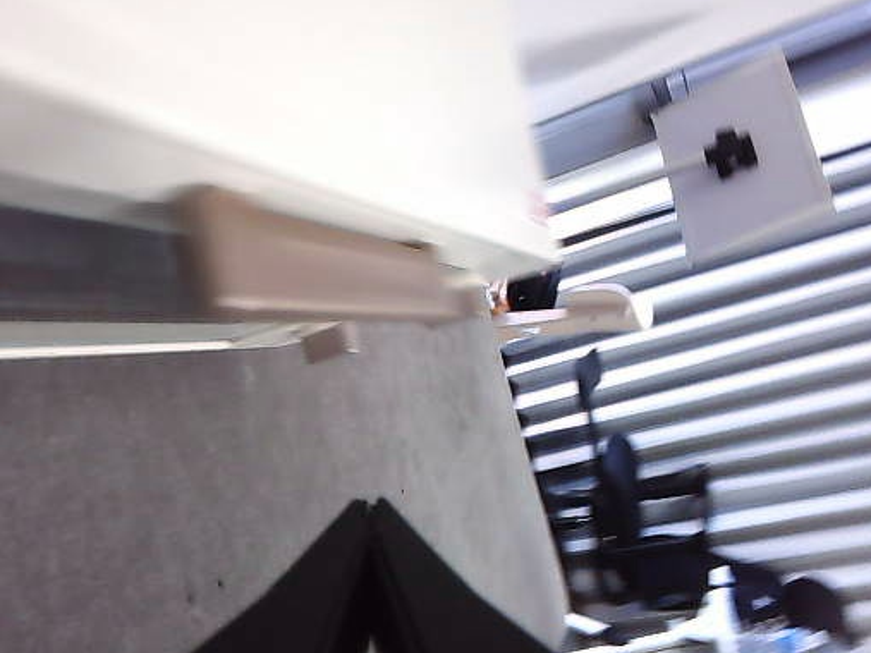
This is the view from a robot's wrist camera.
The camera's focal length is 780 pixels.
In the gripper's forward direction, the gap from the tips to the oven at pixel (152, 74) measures 4.0 cm.
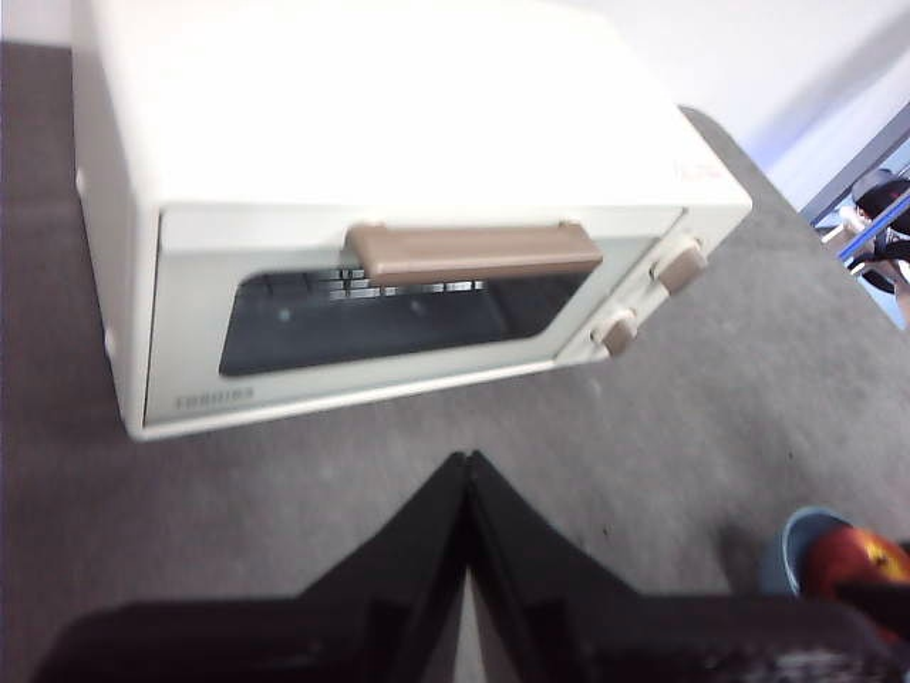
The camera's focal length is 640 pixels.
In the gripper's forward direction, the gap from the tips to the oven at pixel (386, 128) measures 22.2 cm.
